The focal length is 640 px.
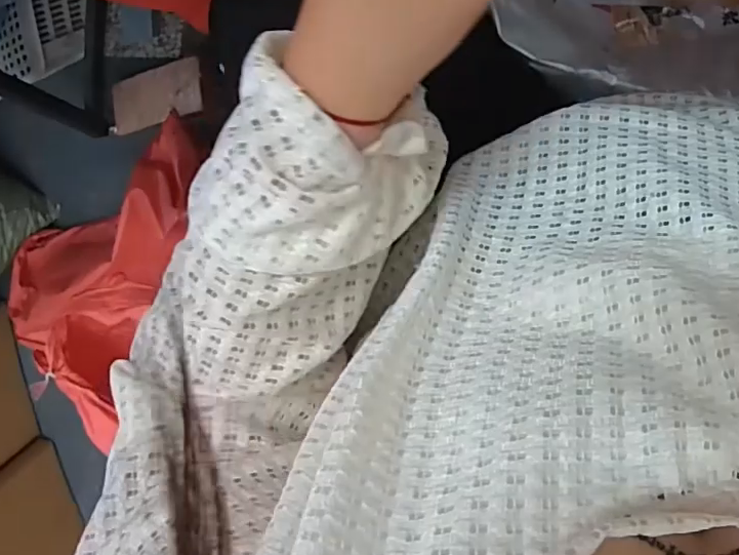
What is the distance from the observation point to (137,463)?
26.9 cm

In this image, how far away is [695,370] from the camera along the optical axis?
20.9 centimetres

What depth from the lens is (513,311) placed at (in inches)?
10.78

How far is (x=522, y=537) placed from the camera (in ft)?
0.602

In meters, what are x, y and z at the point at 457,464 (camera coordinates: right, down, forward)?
(0.029, 0.065, 0.213)

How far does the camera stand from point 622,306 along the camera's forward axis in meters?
0.240

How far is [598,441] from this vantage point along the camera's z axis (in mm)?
198

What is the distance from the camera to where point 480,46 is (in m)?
0.443

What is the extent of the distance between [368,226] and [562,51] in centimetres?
26.9

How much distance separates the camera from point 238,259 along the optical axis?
0.263 metres

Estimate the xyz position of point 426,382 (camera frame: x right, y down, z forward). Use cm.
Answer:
(2.2, 4.1, 24.7)

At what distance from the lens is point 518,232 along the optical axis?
1.032 ft

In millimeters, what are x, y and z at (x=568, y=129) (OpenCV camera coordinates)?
(108, -84, 337)
